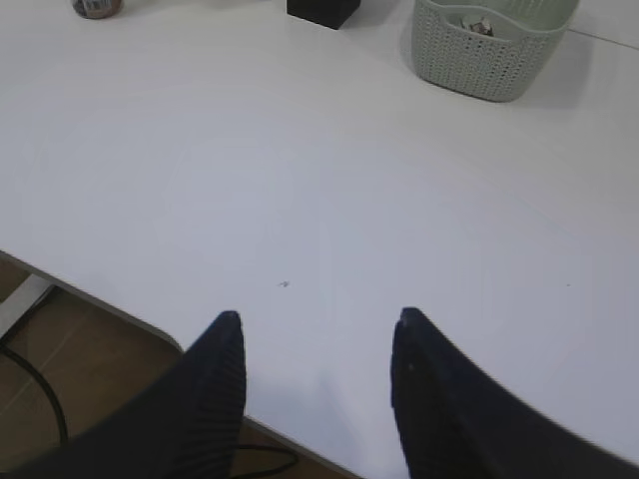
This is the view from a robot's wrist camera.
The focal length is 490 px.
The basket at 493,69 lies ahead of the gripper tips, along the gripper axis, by 40.3 centimeters.
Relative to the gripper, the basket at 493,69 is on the right.
